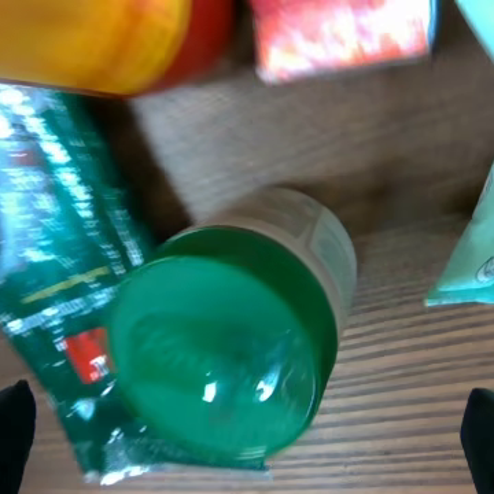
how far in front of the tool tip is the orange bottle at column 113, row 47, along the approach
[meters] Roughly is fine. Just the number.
0.05

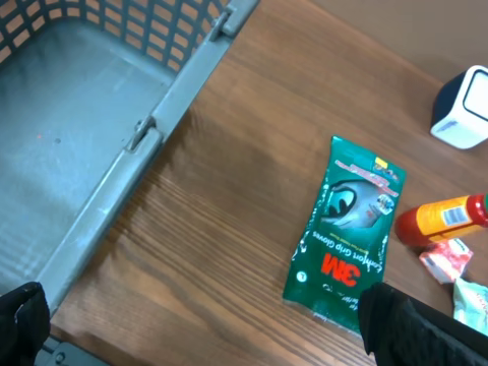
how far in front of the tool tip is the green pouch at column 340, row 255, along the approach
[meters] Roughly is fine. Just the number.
0.31

